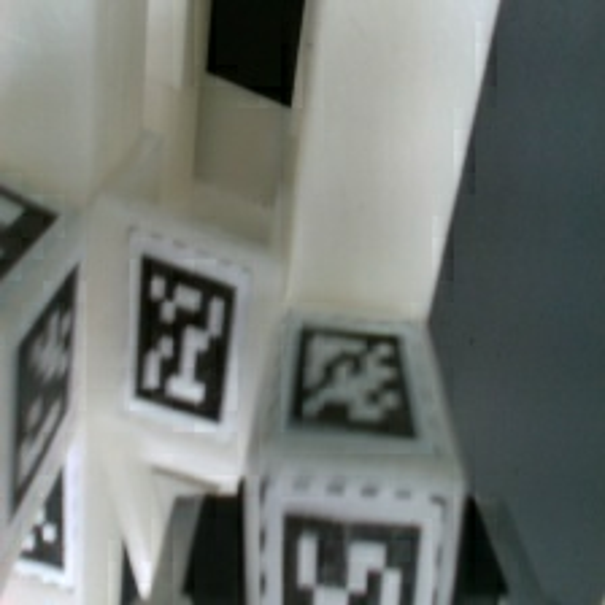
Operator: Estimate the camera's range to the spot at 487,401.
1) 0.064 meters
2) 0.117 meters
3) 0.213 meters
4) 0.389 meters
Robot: 3)
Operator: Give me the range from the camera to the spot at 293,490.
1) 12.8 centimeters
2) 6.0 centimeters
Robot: 2)
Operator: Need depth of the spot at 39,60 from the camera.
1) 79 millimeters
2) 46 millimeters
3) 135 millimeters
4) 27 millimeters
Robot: 1)
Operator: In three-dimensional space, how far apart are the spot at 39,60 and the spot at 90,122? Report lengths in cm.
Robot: 1.0 centimeters.
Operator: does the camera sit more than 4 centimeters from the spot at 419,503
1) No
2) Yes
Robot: 2)
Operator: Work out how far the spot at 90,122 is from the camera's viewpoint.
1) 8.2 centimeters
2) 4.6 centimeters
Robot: 1)
